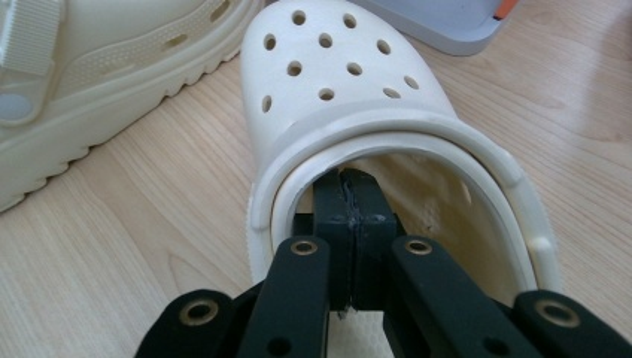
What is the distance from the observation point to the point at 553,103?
19.6 centimetres

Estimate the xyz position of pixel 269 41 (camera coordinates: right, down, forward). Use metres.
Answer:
(-0.021, -0.062, 0.145)

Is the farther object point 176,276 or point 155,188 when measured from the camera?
point 155,188

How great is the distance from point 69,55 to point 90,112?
3.7cm

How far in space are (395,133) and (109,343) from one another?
0.583ft

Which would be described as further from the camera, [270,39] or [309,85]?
[270,39]

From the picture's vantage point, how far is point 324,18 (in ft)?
0.474

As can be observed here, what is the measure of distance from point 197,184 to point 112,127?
0.073 meters

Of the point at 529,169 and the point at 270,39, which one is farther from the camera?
the point at 529,169

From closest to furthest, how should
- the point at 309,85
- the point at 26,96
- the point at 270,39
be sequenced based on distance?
the point at 309,85 < the point at 270,39 < the point at 26,96

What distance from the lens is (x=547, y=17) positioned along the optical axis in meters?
0.223

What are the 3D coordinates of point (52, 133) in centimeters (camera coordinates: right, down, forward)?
(-15.2, -2.6, 18.7)

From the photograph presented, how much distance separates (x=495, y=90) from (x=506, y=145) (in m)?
0.040

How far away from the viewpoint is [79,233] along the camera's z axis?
0.626ft

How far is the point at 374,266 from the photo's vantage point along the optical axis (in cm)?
7.9

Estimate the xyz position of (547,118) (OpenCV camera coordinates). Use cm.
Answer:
(13.9, -3.6, 19.2)

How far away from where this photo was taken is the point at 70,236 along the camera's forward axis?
19.0 cm

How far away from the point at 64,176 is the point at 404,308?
0.230 m

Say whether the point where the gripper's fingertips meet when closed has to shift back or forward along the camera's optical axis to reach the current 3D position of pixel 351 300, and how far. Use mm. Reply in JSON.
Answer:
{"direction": "back", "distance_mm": 30}

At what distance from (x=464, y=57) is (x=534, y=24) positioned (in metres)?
0.057

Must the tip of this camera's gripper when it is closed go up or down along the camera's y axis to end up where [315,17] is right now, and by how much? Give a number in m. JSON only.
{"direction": "up", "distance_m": 0.079}

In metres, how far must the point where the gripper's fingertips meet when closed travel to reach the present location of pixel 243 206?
0.091

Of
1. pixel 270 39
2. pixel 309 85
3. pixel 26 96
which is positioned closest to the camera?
pixel 309 85

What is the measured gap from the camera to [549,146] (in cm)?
18.5

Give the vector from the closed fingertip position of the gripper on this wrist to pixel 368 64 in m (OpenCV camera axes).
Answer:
(0.012, -0.051, 0.015)

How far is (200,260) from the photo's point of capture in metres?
0.178

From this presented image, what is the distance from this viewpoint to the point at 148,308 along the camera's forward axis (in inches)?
6.70
